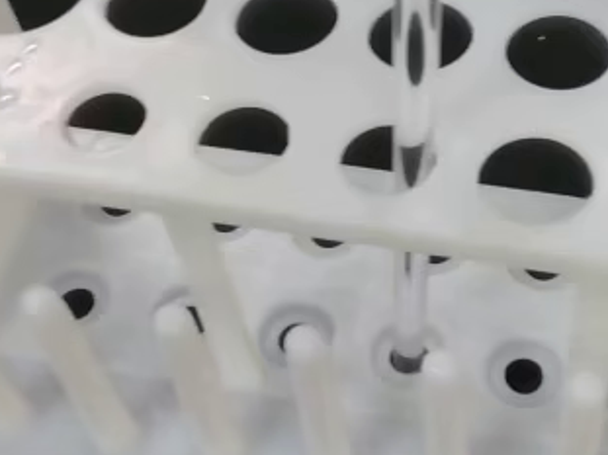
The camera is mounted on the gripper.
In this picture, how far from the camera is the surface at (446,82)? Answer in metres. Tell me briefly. In camera coordinates, the surface at (446,82) has a depth of 0.232 metres.
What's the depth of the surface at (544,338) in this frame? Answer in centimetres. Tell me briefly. The camera is separated from the surface at (544,338) by 29.2 centimetres.
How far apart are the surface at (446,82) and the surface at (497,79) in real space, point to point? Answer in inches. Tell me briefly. The surface at (497,79) lies at a distance from the surface at (446,82) of about 0.4 inches.
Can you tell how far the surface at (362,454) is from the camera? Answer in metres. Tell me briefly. The depth of the surface at (362,454) is 0.281 metres.
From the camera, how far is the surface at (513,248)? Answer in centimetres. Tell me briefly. Measured from the camera, the surface at (513,248) is 20.8 centimetres away.
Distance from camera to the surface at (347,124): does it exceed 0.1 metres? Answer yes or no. yes
